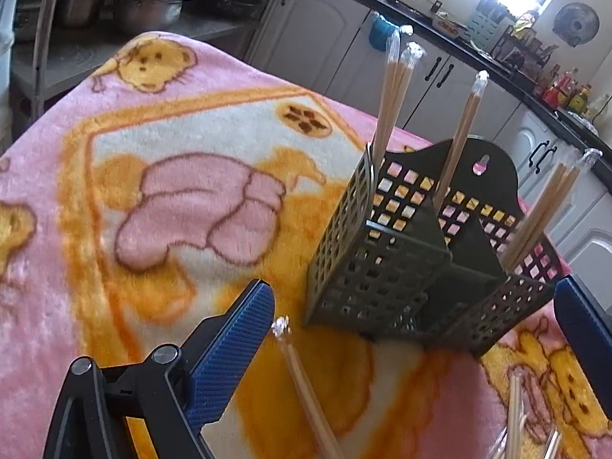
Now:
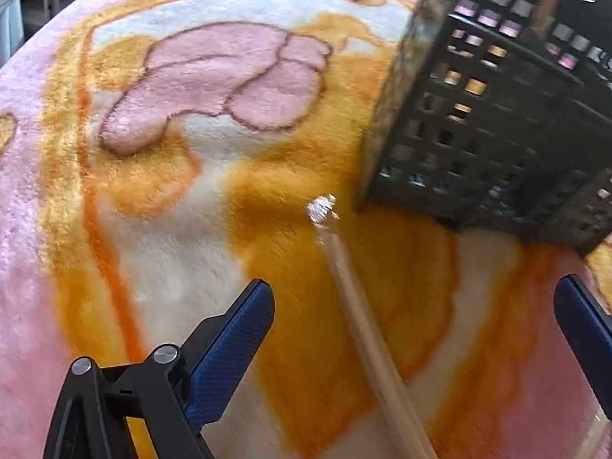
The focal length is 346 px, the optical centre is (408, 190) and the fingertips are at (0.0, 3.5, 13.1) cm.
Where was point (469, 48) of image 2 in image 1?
[377, 240]
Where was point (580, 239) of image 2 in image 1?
[473, 344]
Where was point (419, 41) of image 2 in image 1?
[347, 226]
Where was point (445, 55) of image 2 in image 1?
[362, 244]
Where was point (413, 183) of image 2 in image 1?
[342, 311]
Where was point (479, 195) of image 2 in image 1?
[388, 319]
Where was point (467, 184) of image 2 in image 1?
[379, 313]
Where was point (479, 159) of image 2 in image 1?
[386, 298]
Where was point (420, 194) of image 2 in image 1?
[348, 318]
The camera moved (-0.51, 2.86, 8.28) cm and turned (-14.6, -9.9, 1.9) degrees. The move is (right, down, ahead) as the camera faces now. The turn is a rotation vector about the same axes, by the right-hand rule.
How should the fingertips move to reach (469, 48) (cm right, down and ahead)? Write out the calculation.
In image 1: (377, 240)
Lens distortion: too large to triangulate
Estimated depth: about 11.4 cm
Right of the camera: about 2.2 cm
Down from the camera: about -5.1 cm
Offset = (right, down, depth) - fingertips = (2.2, -5.1, 11.4) - (0.0, 3.5, 13.1) = (2.2, -8.6, -1.7) cm
Is that point where the fingertips would close? no
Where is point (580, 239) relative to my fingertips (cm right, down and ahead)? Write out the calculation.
In image 1: (473, 344)
Lens distortion: too large to triangulate
Estimated depth: about 21.7 cm
Right of the camera: about 11.9 cm
Down from the camera: about 3.4 cm
Offset = (right, down, depth) - fingertips = (11.9, 3.4, 21.7) - (0.0, 3.5, 13.1) = (11.9, -0.1, 8.6) cm
Is that point where the fingertips would close? no
